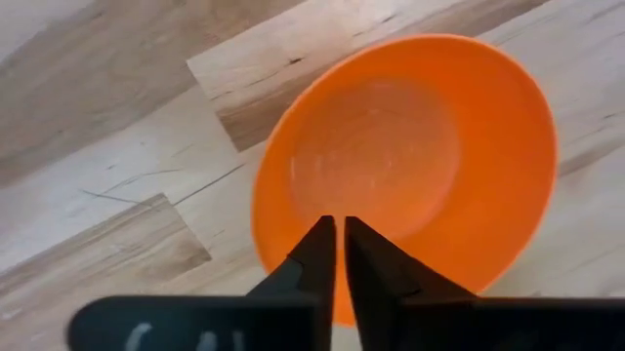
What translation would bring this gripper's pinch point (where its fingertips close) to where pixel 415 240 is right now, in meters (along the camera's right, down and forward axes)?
(0.042, 0.013, 0.052)

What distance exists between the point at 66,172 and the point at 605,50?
26.4 centimetres

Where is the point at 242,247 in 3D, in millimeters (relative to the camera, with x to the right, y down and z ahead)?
(-37, 35, 161)

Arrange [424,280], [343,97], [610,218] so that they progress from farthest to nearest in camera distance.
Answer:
[610,218], [343,97], [424,280]

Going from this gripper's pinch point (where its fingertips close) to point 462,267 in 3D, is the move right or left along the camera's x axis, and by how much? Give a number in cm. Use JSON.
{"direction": "right", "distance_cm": 5.7}

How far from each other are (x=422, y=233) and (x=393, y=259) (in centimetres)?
9.5

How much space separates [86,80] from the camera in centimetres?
12.0

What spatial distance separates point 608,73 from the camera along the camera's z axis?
168 millimetres

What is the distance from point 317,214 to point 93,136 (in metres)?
0.102

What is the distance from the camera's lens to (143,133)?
13.1cm

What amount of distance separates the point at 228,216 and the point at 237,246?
0.017 meters

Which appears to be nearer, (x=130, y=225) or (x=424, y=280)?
(x=424, y=280)

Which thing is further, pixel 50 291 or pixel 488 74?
pixel 50 291

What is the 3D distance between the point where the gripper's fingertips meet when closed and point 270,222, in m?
0.032

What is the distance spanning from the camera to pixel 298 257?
0.073 m

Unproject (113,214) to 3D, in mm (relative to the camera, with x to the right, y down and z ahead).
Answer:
(-91, 17, 142)

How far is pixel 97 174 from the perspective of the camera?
0.134 meters

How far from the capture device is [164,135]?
0.134m

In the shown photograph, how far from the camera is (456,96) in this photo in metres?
0.132

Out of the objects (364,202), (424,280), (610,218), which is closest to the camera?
(424,280)

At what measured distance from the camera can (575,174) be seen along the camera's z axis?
7.49 inches

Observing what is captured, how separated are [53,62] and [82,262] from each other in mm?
89

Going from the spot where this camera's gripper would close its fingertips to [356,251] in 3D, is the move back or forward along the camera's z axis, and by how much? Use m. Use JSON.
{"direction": "back", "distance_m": 0.025}

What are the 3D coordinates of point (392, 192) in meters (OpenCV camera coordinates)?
(0.038, 0.007, 0.157)

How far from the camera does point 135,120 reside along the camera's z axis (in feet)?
0.423

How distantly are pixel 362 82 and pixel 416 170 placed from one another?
2.02 inches

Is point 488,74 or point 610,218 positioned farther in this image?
point 610,218
